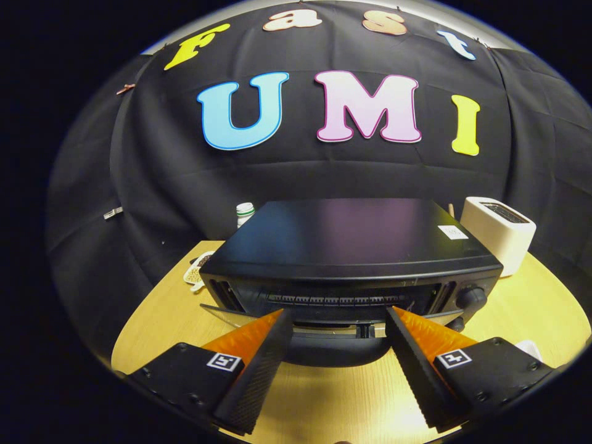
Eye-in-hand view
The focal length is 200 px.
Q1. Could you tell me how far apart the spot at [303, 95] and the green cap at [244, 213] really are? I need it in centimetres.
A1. roughly 47 cm

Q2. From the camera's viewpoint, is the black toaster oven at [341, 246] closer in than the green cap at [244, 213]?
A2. yes

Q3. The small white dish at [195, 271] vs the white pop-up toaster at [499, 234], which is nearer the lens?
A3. The white pop-up toaster is closer.

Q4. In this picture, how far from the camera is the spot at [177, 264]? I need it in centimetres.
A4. The depth is 60 cm.

